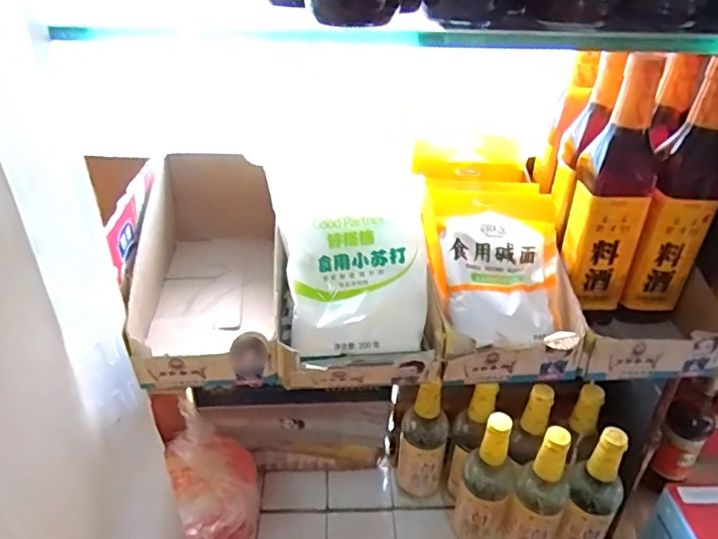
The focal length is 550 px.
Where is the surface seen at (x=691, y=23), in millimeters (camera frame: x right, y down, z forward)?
(246, -181, 409)

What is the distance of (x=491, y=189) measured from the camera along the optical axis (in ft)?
1.921

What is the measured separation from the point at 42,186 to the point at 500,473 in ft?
2.028

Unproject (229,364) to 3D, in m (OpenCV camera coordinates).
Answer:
(-0.112, 0.082, 0.478)

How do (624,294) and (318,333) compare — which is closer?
(318,333)

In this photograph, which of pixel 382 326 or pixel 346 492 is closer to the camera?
pixel 382 326

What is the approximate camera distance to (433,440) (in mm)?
776

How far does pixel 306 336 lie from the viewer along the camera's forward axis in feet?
1.645

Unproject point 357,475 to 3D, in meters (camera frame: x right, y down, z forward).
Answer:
(-0.002, 0.328, 0.882)

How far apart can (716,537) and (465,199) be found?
459 mm

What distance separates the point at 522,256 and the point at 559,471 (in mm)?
301

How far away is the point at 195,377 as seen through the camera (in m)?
0.478

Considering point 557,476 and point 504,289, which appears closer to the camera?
point 504,289

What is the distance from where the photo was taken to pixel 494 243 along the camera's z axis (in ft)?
1.765

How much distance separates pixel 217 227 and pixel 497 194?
36.4 cm

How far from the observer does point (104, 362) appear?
401 millimetres

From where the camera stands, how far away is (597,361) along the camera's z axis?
0.501 metres

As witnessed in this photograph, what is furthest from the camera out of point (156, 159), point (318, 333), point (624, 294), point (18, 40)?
point (156, 159)

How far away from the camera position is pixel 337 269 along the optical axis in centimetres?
52.1

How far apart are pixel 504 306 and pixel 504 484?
0.321 m

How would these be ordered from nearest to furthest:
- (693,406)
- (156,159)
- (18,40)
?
(18,40), (156,159), (693,406)

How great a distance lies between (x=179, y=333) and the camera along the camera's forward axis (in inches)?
20.92

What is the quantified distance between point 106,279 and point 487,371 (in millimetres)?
331
